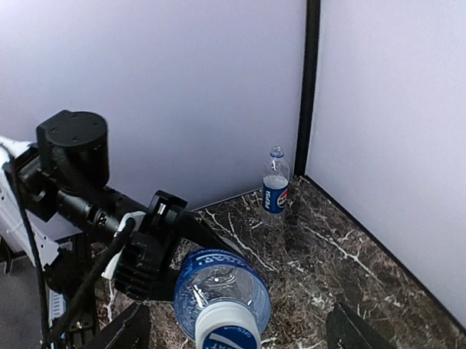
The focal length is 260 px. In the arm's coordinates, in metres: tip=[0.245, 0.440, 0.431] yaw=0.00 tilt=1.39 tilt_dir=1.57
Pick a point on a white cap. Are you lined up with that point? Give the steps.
White cap: at (227, 337)
Where the gripper would land if lowered straight down: (239, 329)
Gap right in the image ≈ -0.005 m
Gap up in the image ≈ -0.003 m
Image right, in the arm's axes = (cos(yaw), sin(yaw)) = (cos(0.00), sin(0.00)) = (1.000, 0.000)
Image up, in the arm's axes = (-sin(yaw), cos(yaw)) = (0.000, 1.000)
Move = gap right × image right + gap up × image up = -0.005 × (1.000, 0.000) + (-0.003) × (0.000, 1.000) = (-0.005, -0.003) m
Target = tip + move = (0.245, 0.440) + (-0.005, -0.003) = (0.240, 0.437) m
Length of the move = √((-0.005)² + (-0.003)²) = 0.006 m
Lined up (within 0.02 m)? 0.006 < 0.02, so yes
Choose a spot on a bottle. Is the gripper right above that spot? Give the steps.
Bottle: at (223, 303)
Where the gripper would land if lowered straight down: (239, 329)
Gap right in the image ≈ -0.007 m
Gap up in the image ≈ 0.017 m
Image right, in the arm's axes = (cos(yaw), sin(yaw)) = (cos(0.00), sin(0.00)) = (1.000, 0.000)
Image up, in the arm's axes = (-sin(yaw), cos(yaw)) = (0.000, 1.000)
Move = gap right × image right + gap up × image up = -0.007 × (1.000, 0.000) + 0.017 × (0.000, 1.000) = (-0.007, 0.017) m
Target = tip + move = (0.245, 0.440) + (-0.007, 0.017) = (0.238, 0.457) m
Length of the move = √((-0.007)² + 0.017²) = 0.018 m
Lined up (within 0.02 m)? 0.018 < 0.02, so yes
